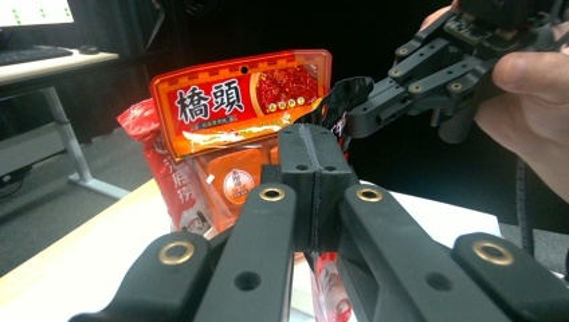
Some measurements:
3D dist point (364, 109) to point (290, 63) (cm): 15
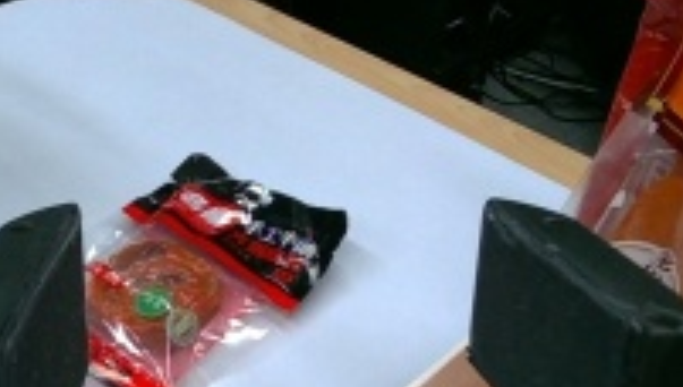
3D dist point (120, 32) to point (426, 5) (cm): 122
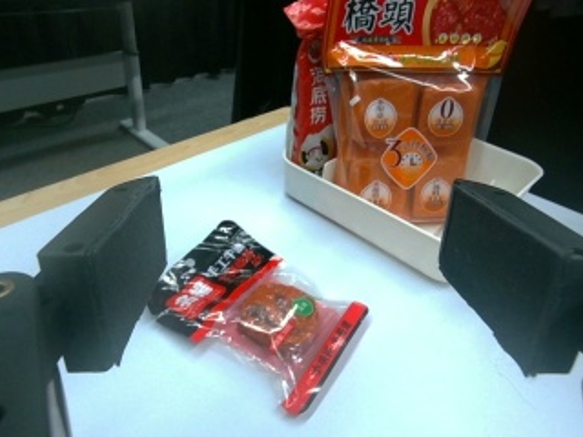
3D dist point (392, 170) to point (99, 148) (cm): 173
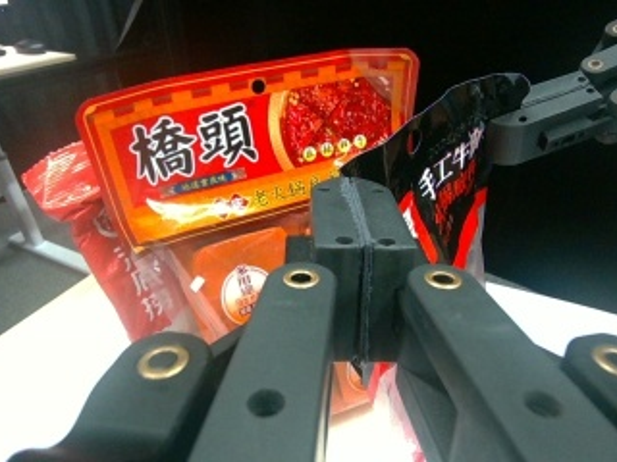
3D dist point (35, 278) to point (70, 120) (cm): 100
